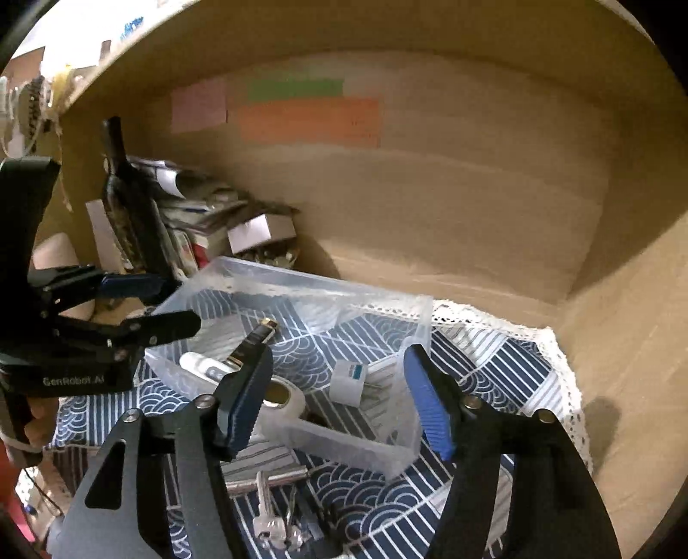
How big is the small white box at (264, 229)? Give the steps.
True span: about 9.5 cm
Opposite edges: (229, 240), (292, 221)
Span in pixels = sqrt((292 - 229)^2 + (240 - 221)^2) = 66 px
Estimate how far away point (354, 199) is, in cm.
33.9
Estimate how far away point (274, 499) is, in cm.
15.4
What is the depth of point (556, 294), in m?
0.286
